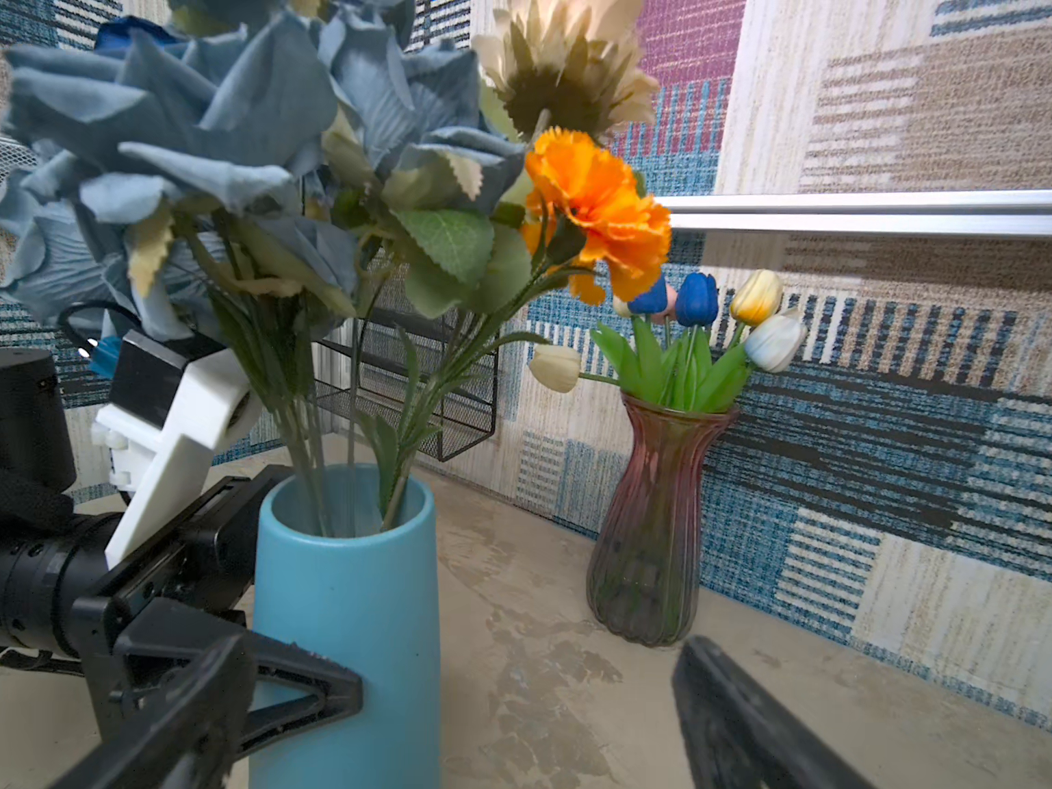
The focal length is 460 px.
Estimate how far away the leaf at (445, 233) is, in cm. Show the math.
Real size ≈ 1.7 cm
Endpoints: (428, 256), (463, 211)
Size in pixels = √((463 - 428)² + (256 - 211)²) = 57 px
Distance = focal length · real size / size in pixels = 460 · 1.7 / 57 = 13.7 cm
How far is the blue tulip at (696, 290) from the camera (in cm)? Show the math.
Real size ≈ 4.5 cm
Endpoints: (696, 272), (696, 325)
Size in pixels = 325 - 272 = 53 px
Distance = focal length · real size / size in pixels = 460 · 4.5 / 53 = 39.1 cm
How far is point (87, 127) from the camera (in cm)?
10.1
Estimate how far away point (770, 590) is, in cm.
52.2
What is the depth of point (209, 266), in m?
0.123
